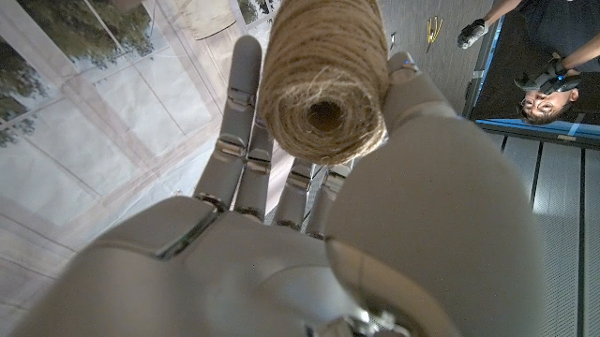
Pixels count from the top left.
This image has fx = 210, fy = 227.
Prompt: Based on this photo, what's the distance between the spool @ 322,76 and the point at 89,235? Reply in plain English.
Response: As the crow flies, the spool @ 322,76 to the point at 89,235 is 57.7cm.

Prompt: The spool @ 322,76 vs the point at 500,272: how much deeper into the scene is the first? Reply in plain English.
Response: From the camera, the spool @ 322,76 is more distant than the point at 500,272 by 3.9cm.

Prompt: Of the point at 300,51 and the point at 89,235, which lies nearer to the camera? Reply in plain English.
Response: Looking at the point at 300,51 and the point at 89,235, the camera sits closer to the point at 300,51.

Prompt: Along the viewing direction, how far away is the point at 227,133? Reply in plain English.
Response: The point at 227,133 sits 10.6cm from the camera.

